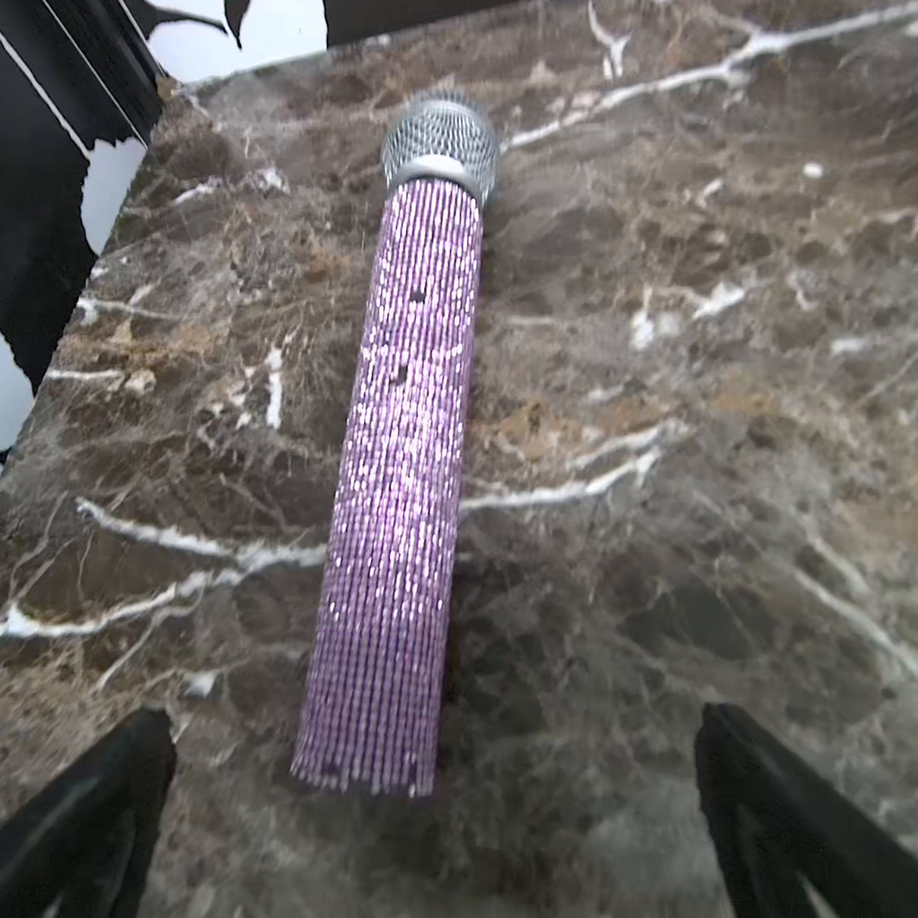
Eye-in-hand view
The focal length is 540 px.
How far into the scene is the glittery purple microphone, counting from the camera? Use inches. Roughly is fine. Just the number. 6
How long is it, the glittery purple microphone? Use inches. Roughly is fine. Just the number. 9
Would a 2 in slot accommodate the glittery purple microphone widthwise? yes
